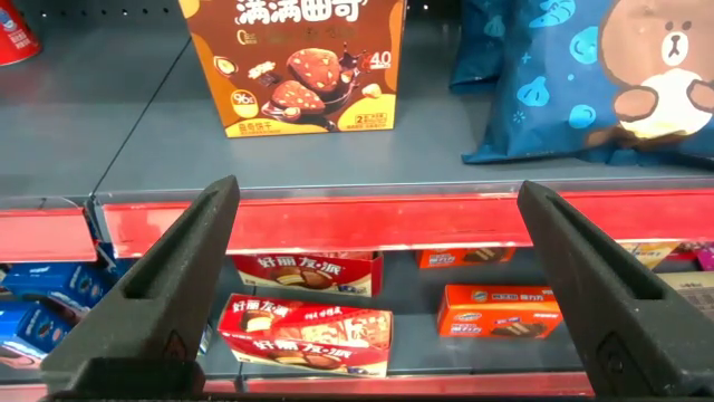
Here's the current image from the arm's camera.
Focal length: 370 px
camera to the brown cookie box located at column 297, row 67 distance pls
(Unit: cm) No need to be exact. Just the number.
25
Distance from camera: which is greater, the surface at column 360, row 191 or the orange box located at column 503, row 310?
orange box located at column 503, row 310
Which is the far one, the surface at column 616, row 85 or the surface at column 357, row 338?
surface at column 357, row 338
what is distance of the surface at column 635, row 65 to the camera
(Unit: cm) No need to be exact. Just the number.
21
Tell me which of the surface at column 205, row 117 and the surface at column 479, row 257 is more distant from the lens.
surface at column 479, row 257
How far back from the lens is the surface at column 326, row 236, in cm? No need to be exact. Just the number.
26
